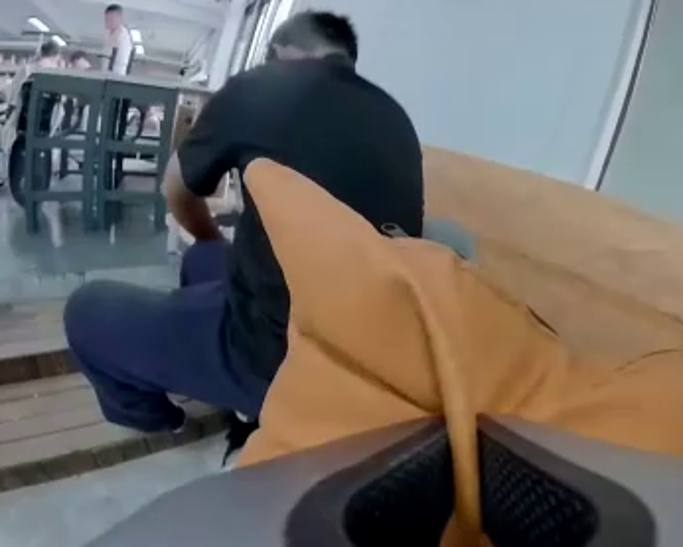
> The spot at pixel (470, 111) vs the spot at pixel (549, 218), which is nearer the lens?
spot at pixel (549, 218)
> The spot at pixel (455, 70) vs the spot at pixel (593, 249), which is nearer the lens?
spot at pixel (593, 249)
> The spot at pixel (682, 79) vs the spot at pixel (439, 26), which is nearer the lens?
spot at pixel (682, 79)
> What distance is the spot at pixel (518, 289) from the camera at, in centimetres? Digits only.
71.5
